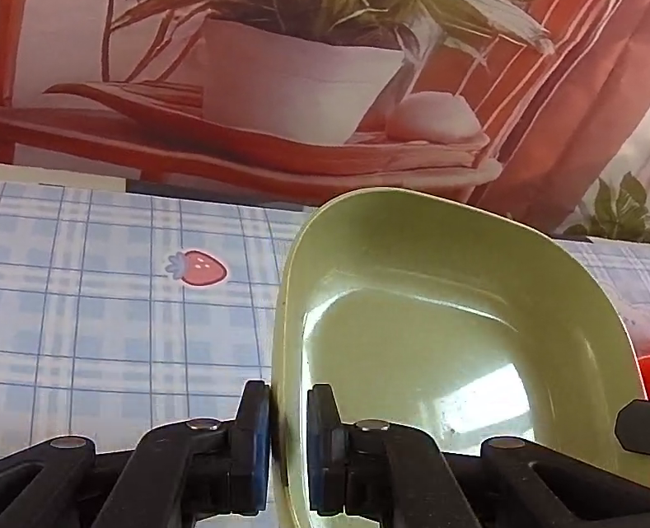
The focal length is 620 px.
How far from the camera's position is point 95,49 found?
0.348 metres

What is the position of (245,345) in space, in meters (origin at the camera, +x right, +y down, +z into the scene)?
(-0.037, 0.038, 0.284)

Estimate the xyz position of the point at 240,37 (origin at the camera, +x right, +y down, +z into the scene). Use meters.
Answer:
(-0.051, -0.142, 0.362)

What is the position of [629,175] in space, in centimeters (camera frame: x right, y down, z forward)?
(30.8, -8.7, 55.7)

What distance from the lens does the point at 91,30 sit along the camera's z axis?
337 millimetres

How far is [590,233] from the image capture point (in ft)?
2.010

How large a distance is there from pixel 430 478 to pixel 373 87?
0.366m

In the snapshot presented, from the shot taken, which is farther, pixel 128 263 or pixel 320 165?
pixel 320 165

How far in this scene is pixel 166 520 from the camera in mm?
71

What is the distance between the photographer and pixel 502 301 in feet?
0.631

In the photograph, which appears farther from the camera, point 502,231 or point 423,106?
point 423,106

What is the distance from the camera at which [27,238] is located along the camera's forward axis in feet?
0.930

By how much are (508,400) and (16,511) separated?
14.8 centimetres

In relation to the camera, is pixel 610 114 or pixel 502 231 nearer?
pixel 502 231

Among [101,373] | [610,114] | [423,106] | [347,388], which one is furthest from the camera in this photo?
[610,114]

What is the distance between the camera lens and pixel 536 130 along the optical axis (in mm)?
498

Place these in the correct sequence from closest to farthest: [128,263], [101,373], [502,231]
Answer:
[502,231], [101,373], [128,263]

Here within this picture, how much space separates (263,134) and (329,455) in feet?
1.130

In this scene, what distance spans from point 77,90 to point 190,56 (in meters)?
0.080

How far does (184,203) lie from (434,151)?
0.752 ft

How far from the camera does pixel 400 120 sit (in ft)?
1.470

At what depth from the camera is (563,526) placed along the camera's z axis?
0.066 metres

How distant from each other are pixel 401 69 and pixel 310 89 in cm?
6.6
